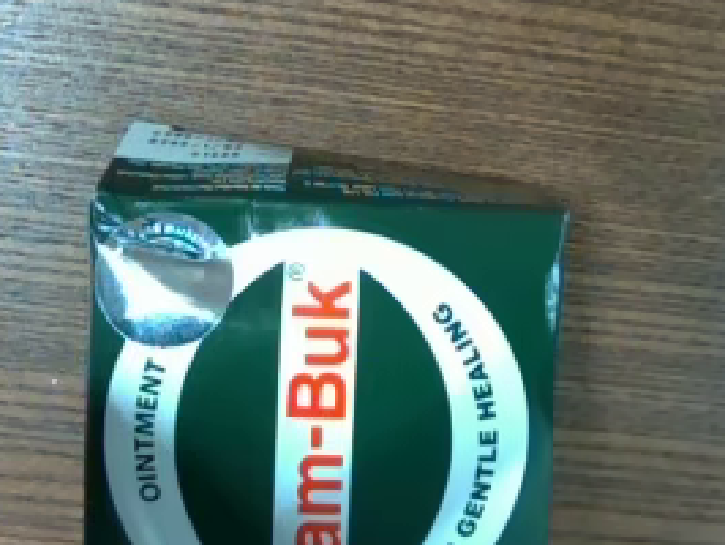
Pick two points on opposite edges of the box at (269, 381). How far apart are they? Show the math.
Real span ≈ 6.1 cm
Endpoints: (87, 378), (551, 387)
Apparent span = √((551 - 87)² + (387 - 378)²) = 464 px
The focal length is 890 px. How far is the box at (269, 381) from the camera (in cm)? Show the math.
Distance from the camera = focal length · real span / apparent span = 890 · 6.1 / 464 = 11.7 cm
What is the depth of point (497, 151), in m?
0.142
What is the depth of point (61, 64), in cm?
13.9
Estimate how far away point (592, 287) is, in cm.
14.4
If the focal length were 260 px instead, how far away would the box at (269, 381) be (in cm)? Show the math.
Distance from the camera = focal length · real span / apparent span = 260 · 6.1 / 464 = 3.4 cm
